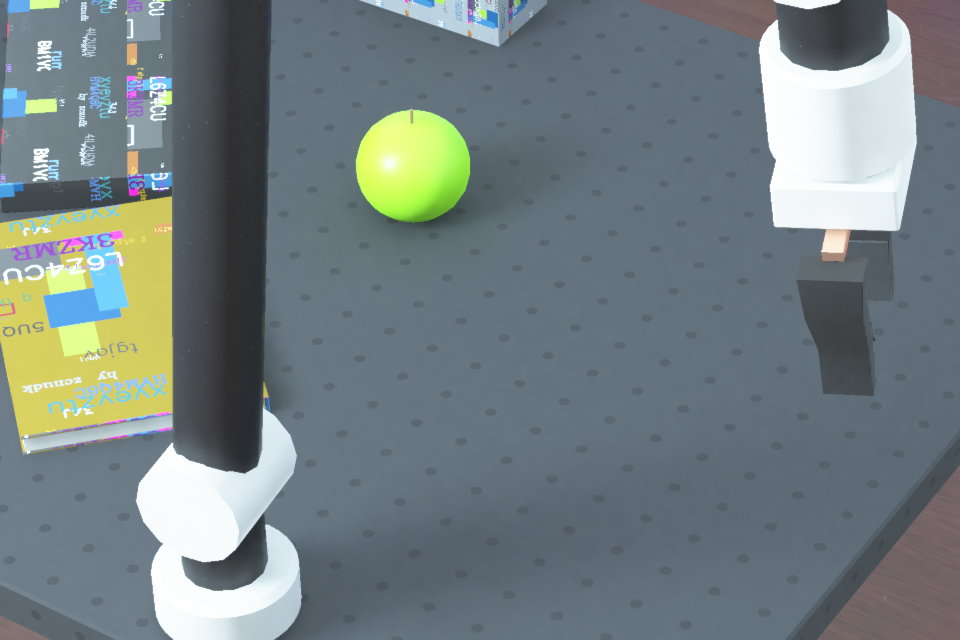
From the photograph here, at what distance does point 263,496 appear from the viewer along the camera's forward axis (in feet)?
5.729

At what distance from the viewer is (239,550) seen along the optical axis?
176.6cm

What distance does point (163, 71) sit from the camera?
86.99 inches

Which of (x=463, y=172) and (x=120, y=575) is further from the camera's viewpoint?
(x=463, y=172)

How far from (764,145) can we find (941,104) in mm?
133

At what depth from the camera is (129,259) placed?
2.059 meters

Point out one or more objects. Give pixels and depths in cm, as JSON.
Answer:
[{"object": "book", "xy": [89, 324], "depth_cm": 200.6}]

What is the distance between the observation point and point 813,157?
1404mm

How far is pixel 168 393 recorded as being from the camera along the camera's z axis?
1.952 m

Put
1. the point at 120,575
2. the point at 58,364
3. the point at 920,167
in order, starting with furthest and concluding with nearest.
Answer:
the point at 920,167 → the point at 58,364 → the point at 120,575

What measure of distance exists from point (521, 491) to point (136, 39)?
0.528 meters

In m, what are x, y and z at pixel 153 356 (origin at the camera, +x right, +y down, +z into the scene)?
(-0.202, 0.023, 1.980)

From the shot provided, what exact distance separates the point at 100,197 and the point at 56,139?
0.189 ft

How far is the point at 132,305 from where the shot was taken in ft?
6.630

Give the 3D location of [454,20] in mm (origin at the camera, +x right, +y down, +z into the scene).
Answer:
(-18, -213, 2278)

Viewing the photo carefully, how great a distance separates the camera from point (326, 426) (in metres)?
1.945

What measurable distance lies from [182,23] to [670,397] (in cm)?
52.5

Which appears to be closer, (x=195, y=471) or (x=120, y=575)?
(x=195, y=471)
